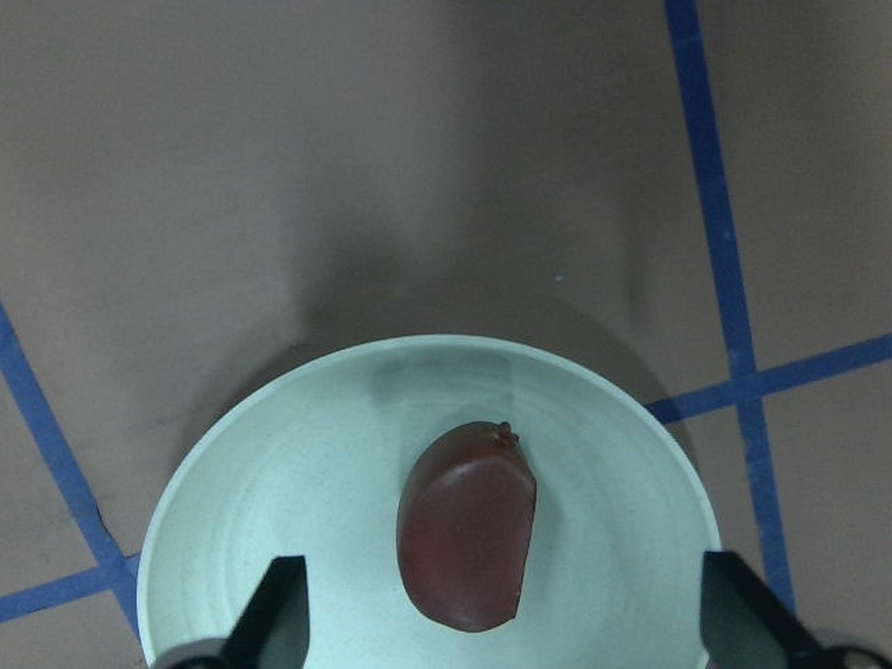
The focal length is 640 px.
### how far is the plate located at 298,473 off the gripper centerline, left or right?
66 millimetres to the left

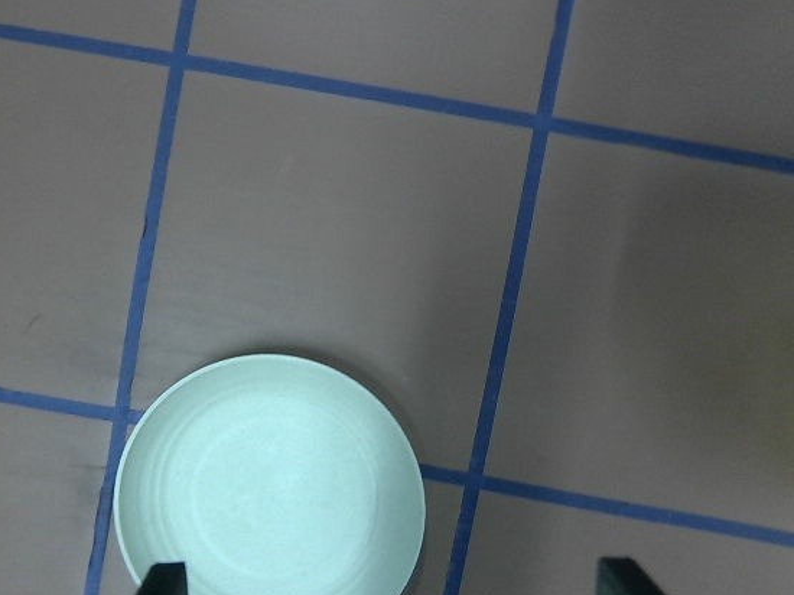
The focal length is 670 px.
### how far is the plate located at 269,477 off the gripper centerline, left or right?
58 millimetres to the left

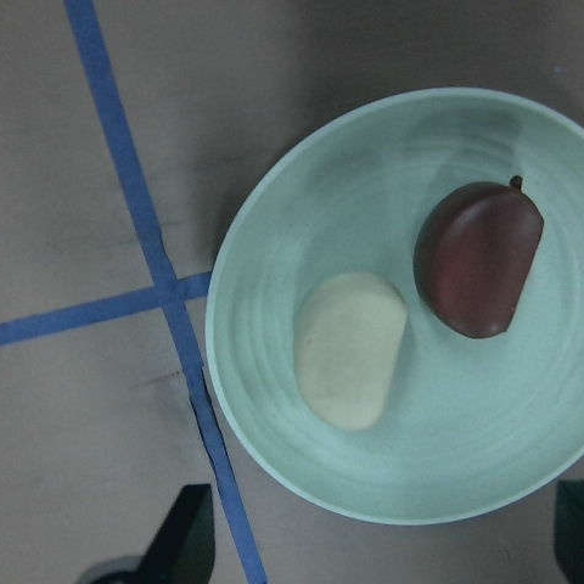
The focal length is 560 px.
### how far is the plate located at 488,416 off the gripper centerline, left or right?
64 millimetres to the right

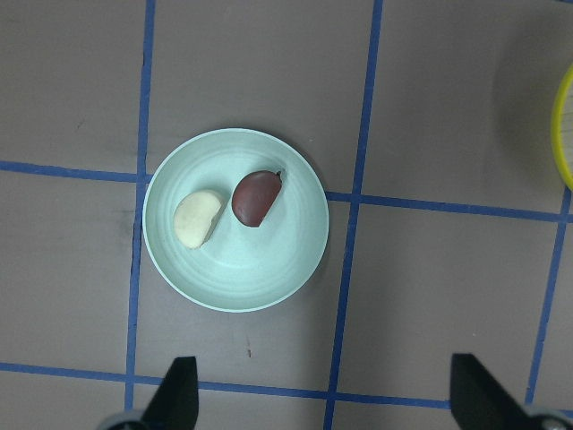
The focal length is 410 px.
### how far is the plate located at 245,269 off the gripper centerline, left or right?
62 millimetres to the left

